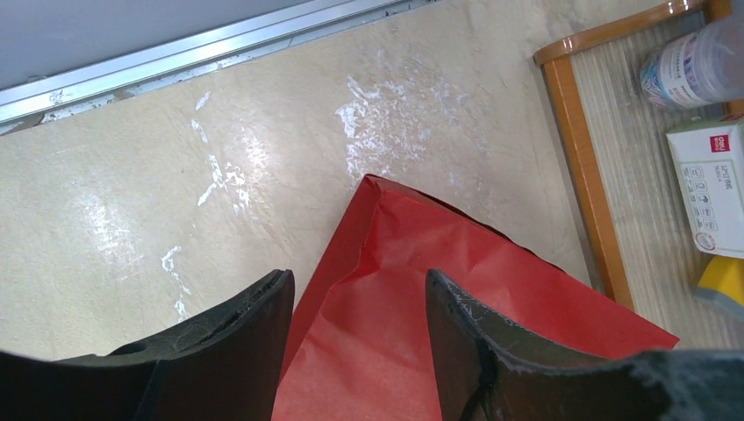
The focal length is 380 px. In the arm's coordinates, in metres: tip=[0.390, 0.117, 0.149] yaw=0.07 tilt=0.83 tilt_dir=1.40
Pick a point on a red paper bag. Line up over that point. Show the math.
Red paper bag: pixel (357, 355)
Spot straight below the gripper: (321, 238)
Error right in the picture ≈ 0.014 m
Error up in the picture ≈ -0.061 m
Picture right, in the arm's axes = (cos(yaw), sin(yaw)) = (cos(0.07), sin(0.07)) = (0.998, 0.070)
Picture up, in the arm's axes = (-sin(yaw), cos(yaw)) = (-0.070, 0.998)
Move = error right × picture right + error up × picture up = 0.014 × (0.998, 0.070) + (-0.061) × (-0.070, 0.998) = (0.018, -0.060) m
Target = tip + move = (0.390, 0.117) + (0.018, -0.060) = (0.408, 0.057) m
Distance to move = √(0.018² + (-0.060)²) = 0.063 m
Lined up already (within 0.02 m)? 0.063 ≥ 0.02, so no
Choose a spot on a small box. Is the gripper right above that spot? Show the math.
Small box: pixel (706, 140)
Spot straight below the gripper: (321, 238)
Error right in the picture ≈ 0.290 m
Error up in the picture ≈ 0.076 m
Picture right, in the arm's axes = (cos(yaw), sin(yaw)) = (cos(0.07), sin(0.07)) = (0.998, 0.070)
Picture up, in the arm's axes = (-sin(yaw), cos(yaw)) = (-0.070, 0.998)
Move = error right × picture right + error up × picture up = 0.290 × (0.998, 0.070) + 0.076 × (-0.070, 0.998) = (0.284, 0.096) m
Target = tip + move = (0.390, 0.117) + (0.284, 0.096) = (0.674, 0.213) m
Distance to move = √(0.284² + 0.096²) = 0.300 m
Lined up (within 0.02 m)? 0.300 ≥ 0.02, so no
